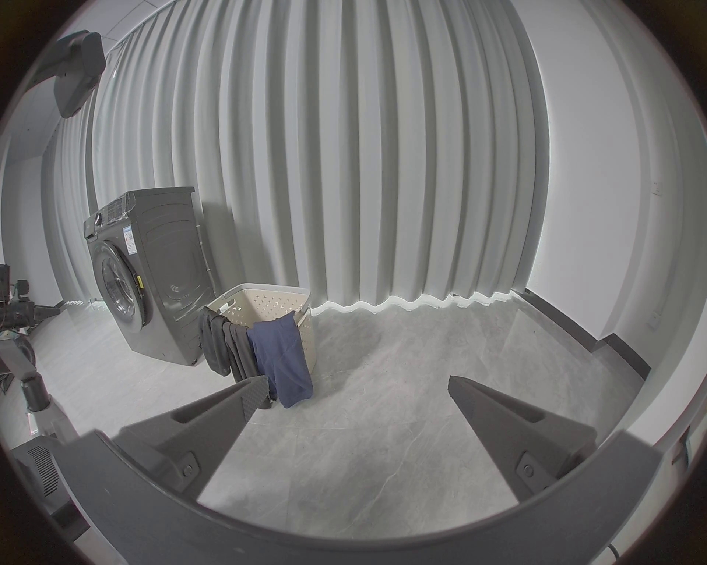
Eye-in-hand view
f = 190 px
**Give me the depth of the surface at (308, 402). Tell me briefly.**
Close to 64.2 cm.

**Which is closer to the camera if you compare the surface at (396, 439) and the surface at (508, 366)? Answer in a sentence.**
The surface at (396, 439) is nearer.

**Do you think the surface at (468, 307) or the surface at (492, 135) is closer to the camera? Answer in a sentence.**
The nearer one is the surface at (492, 135).

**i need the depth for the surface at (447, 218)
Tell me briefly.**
Maybe 103.9 cm.

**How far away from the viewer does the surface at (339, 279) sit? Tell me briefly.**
Around 117.4 cm.

